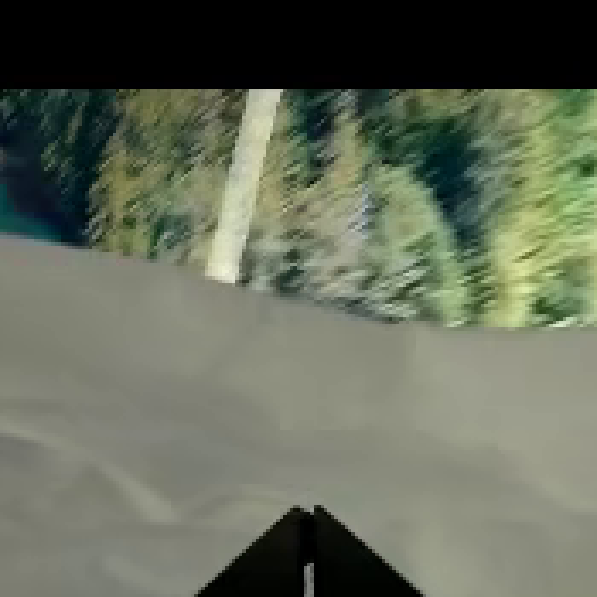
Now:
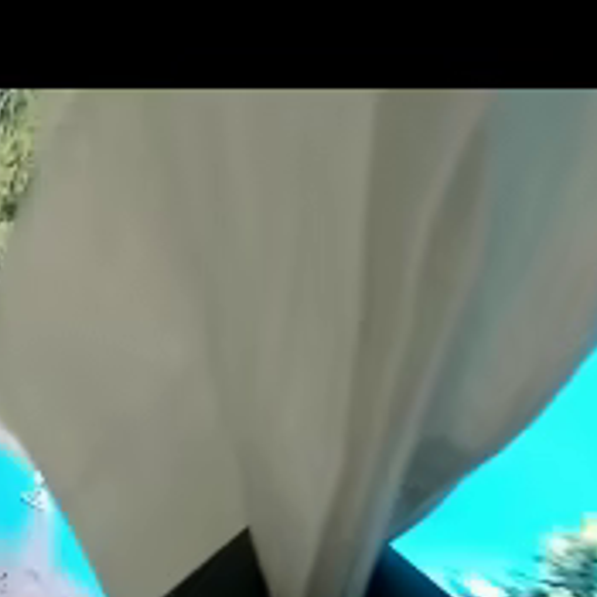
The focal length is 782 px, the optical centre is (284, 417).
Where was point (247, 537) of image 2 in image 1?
on the gripper
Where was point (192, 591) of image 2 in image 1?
on the gripper
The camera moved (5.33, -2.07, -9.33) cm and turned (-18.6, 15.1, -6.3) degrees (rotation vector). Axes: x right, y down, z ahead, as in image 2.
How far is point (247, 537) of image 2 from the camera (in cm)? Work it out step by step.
In image 1: it moves with the camera, so can't triangulate
Depth by eye ≈ 14.9 cm
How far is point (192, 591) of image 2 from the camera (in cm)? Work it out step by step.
In image 1: it moves with the camera, so can't triangulate
Depth by eye ≈ 12.6 cm
